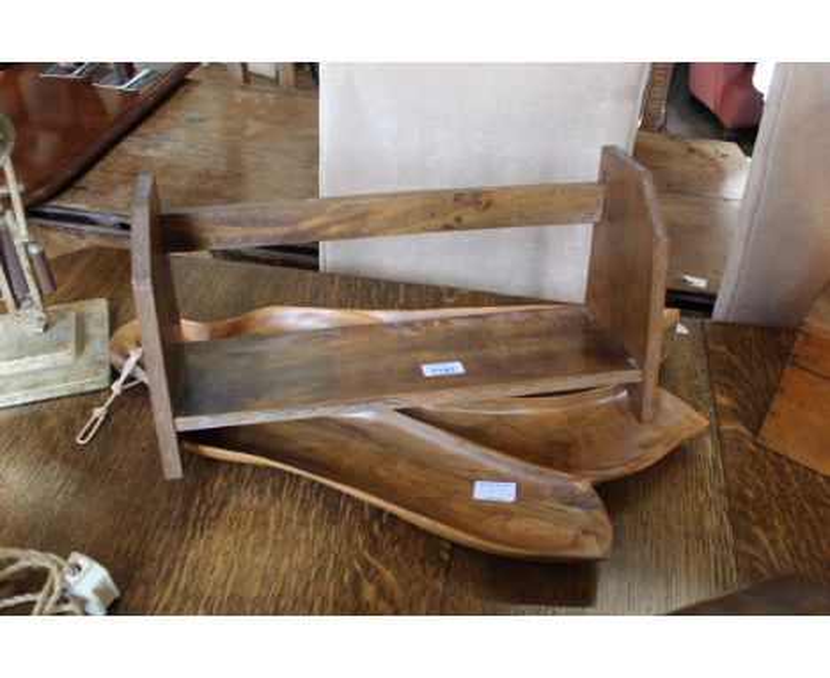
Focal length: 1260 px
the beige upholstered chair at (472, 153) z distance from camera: 1.48 meters
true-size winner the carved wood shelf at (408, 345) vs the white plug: the carved wood shelf
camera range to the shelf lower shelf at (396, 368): 1.18 meters
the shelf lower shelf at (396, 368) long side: 0.41 meters
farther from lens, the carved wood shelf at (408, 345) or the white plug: the carved wood shelf
